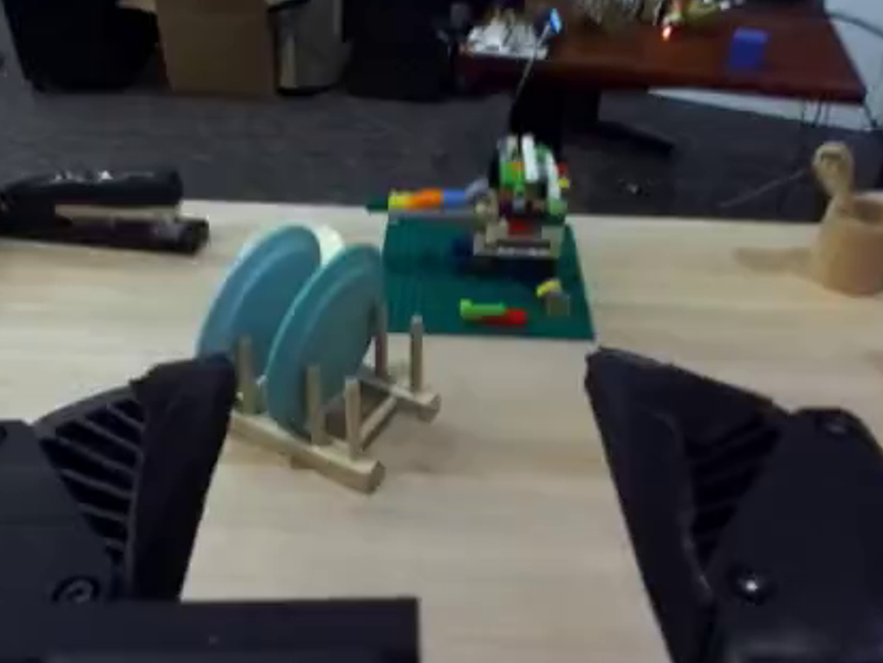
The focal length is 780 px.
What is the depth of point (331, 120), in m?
3.092
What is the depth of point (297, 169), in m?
2.742
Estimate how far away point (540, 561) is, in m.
0.407
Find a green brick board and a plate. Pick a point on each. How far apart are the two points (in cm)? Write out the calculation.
Green brick board: at (431, 282), depth ≈ 60.7 cm
Plate: at (327, 325), depth ≈ 41.9 cm
Difference across the image ≈ 6.9 cm
Depth difference = 60.7 − 41.9 = 18.8 cm
Straight-line distance = √(difference across the image² + depth difference²) = √(6.9² + 18.8²) = 20.0 cm
